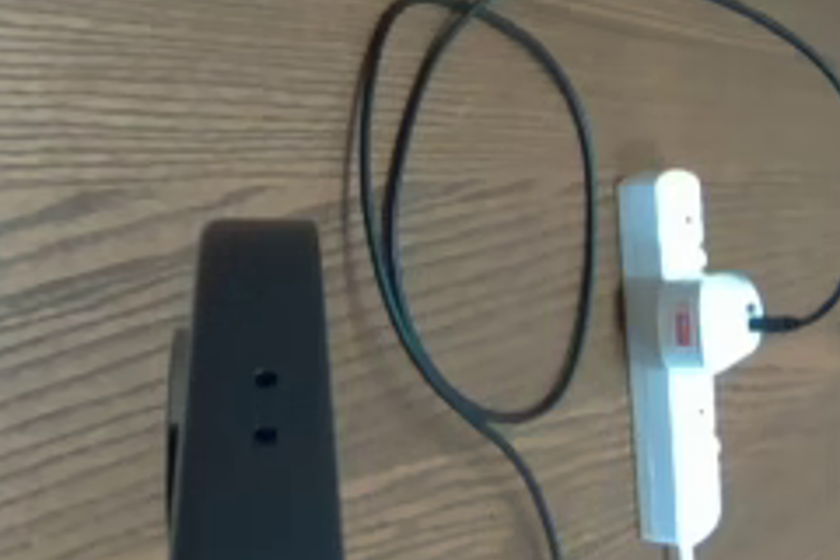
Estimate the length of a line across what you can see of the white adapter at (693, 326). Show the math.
Real size ≈ 20.4 cm
Edges: (683, 172), (707, 532)
Size in pixels = √((707 - 683)² + (532 - 172)²) = 361 px
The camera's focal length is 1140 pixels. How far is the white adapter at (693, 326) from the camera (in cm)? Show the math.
Distance from the camera = focal length × real size / size in pixels = 1140 × 20.4 / 361 = 64.4 cm
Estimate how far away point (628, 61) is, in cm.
64.1
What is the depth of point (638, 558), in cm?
63.7
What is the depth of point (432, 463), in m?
0.50
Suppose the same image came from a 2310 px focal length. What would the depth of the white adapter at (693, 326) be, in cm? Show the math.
Distance from the camera = focal length × real size / size in pixels = 2310 × 20.4 / 361 = 130.5 cm
